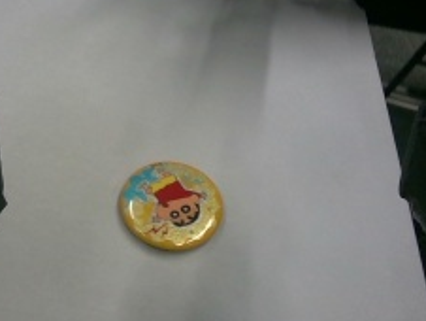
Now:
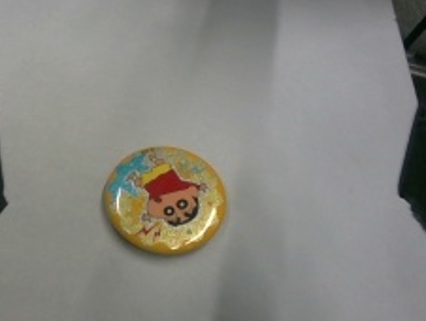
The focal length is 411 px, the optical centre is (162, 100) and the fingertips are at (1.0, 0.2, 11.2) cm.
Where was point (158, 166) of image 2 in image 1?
[165, 177]
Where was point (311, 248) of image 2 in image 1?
[297, 248]
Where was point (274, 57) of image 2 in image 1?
[265, 87]
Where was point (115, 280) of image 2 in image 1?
[129, 271]
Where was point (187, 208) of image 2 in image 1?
[190, 212]
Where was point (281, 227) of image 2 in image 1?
[271, 230]
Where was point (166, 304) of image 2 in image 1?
[172, 291]
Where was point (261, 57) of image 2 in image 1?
[253, 86]
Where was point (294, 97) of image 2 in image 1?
[283, 121]
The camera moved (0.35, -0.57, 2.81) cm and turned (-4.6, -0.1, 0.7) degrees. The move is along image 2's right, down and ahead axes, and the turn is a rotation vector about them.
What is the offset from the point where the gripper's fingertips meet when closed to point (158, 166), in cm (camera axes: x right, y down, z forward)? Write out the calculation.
In image 1: (165, 177)
Lens distortion: small
With the camera's turn undone = (165, 177) rotated by (4.6, 0.1, -0.7) degrees = (166, 143)
Disparity in y = 143 − 166 = -23 px
Pixels from centre = 143 − 100 = 43 px
Depth = (focal length × move down − pixels from centre × move ahead) ÷ disparity = (411 × (-0.57) − 43 × 2.81) ÷ (-23) = (-234.27 − 120.83) ÷ (-23) = -355.1 ÷ (-23) = 15.4 cm
Right of the camera = (x − centre x) × depth ÷ focal length = (158 − 162) × 15.4 ÷ 411 = -0.1 cm
Down from the camera = (y − centre y) × depth ÷ focal length = (166 − 100) × 15.4 ÷ 411 = 2.5 cm
From the fingertips = (right, down, depth) − fingertips = (-0.1, 2.5, 15.4) − (1.0, 0.2, 11.2) = (-1.1, 2.3, 4.2) cm
Between the fingers? no
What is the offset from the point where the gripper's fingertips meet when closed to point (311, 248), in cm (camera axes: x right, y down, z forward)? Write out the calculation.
In image 1: (297, 248)
Lens distortion: small
With the camera's turn undone = (297, 248) rotated by (4.6, 0.1, -0.7) degrees = (296, 210)
Disparity in y = 210 − 248 = -38 px
Pixels from centre = 210 − 100 = 110 px
Depth = (focal length × move down − pixels from centre × move ahead) ÷ disparity = (411 × (-0.57) − 110 × 2.81) ÷ (-38) = (-234.27 − 309.1) ÷ (-38) = -543.37 ÷ (-38) = 14.3 cm
Right of the camera = (x − centre x) × depth ÷ focal length = (311 − 162) × 14.3 ÷ 411 = 5.2 cm
Down from the camera = (y − centre y) × depth ÷ focal length = (248 − 100) × 14.3 ÷ 411 = 5.1 cm
From the fingertips = (right, down, depth) − fingertips = (5.2, 5.1, 14.3) − (1.0, 0.2, 11.2) = (4.2, 4.9, 3.1) cm
Between the fingers? no
